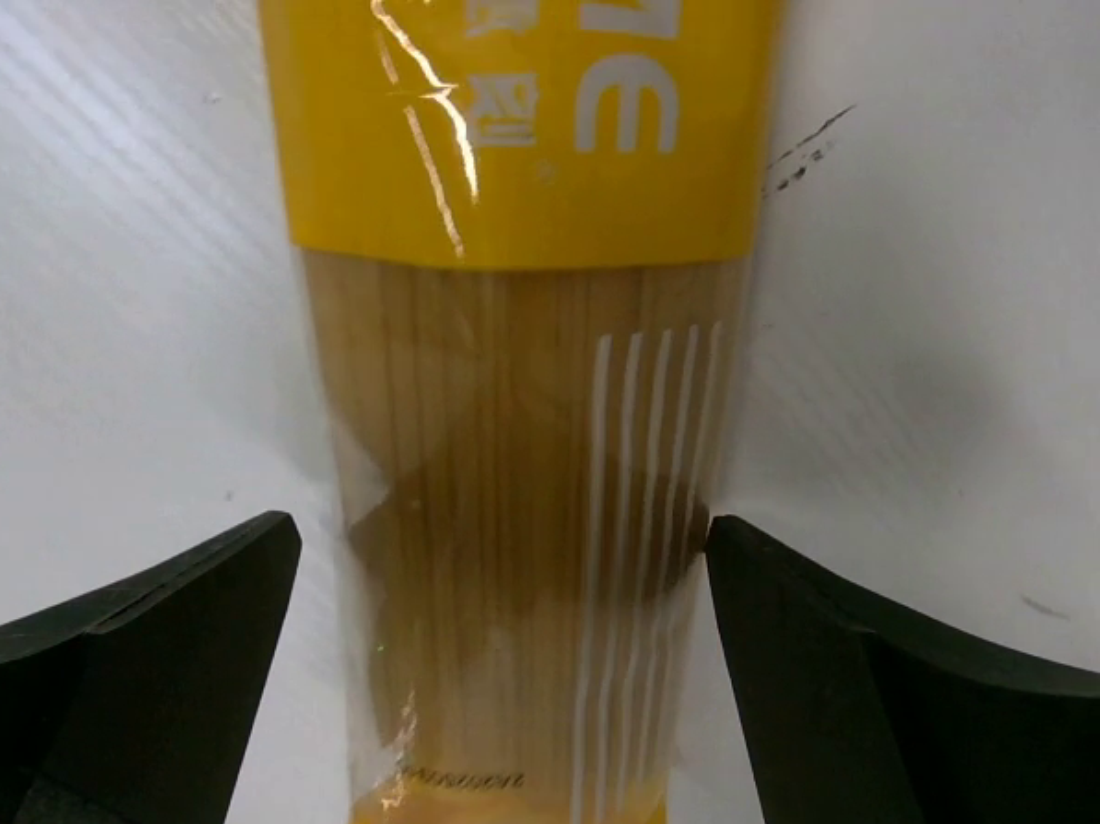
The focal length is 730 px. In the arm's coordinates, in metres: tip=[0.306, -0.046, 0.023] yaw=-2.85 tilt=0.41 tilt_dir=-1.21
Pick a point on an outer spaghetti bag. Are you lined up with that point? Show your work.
Outer spaghetti bag: at (520, 179)
Going straight down, the gripper lands at: (498, 530)
Gap right in the image ~ 0.006 m
Gap up in the image ~ 0.071 m
Image right, in the arm's axes = (cos(yaw), sin(yaw)) = (cos(-2.85), sin(-2.85)) = (-0.958, -0.287)
Image up, in the arm's axes = (-sin(yaw), cos(yaw)) = (0.287, -0.958)
Move = gap right * image right + gap up * image up = 0.006 * (-0.958, -0.287) + 0.071 * (0.287, -0.958) = (0.015, -0.070) m
Target = tip + move = (0.306, -0.046) + (0.015, -0.070) = (0.321, -0.116) m
Length of the move = sqrt(0.015**2 + (-0.070)**2) = 0.072 m
Lined up (within 0.02 m)? 0.072 >= 0.02, so no
